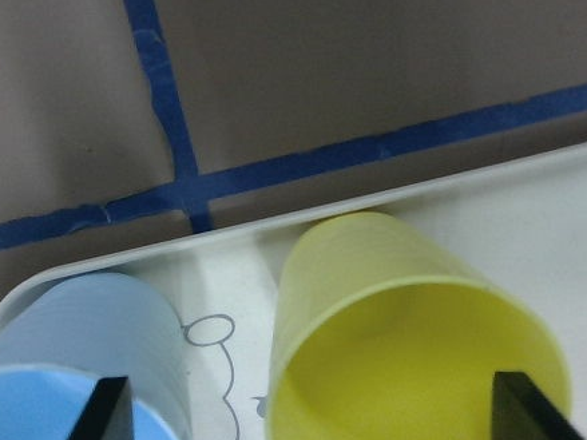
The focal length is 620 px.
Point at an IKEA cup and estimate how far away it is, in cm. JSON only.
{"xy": [395, 336], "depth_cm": 21.9}
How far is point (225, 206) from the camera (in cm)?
23.0
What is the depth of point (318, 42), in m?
0.218
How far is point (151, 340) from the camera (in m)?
0.185
